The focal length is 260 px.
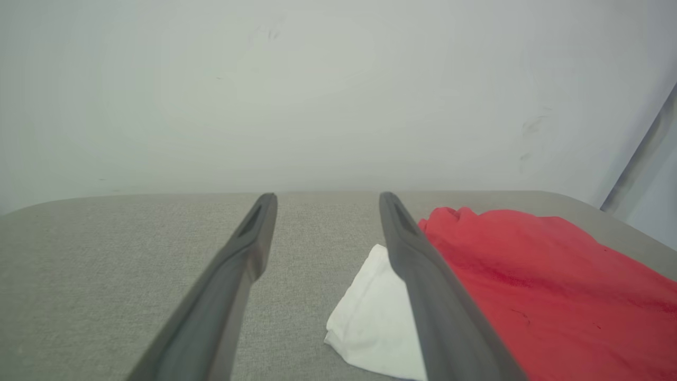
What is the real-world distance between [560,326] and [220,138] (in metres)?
0.615

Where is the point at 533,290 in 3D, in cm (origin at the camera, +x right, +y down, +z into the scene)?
(20.8, 11.4, 26.4)

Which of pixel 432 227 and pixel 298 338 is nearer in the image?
pixel 298 338

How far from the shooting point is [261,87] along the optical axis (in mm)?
532

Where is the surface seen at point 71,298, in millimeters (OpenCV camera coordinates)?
(-240, 105, 220)

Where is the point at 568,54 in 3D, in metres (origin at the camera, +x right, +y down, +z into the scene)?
(0.616, -0.341, 0.650)

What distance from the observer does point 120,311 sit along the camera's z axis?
0.701 ft

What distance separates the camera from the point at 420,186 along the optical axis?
72.8 cm

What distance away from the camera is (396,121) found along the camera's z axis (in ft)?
2.065

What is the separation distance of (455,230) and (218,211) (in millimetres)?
320

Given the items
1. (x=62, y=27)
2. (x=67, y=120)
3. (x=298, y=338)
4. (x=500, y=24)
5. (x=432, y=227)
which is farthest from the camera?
(x=500, y=24)

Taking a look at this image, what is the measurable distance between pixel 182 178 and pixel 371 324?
1.758 feet

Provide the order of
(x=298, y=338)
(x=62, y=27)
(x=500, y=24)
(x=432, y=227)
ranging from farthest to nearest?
1. (x=500, y=24)
2. (x=62, y=27)
3. (x=432, y=227)
4. (x=298, y=338)

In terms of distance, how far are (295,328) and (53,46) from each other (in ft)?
2.086

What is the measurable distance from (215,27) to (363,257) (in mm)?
487

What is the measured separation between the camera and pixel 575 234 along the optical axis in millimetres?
306

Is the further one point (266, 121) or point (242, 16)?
point (266, 121)

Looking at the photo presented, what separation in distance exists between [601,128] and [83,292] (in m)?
1.257

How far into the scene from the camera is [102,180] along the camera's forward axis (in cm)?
54.7

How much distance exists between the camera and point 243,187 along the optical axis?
618mm

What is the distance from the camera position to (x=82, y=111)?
48.3 cm

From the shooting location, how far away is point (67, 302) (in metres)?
0.215
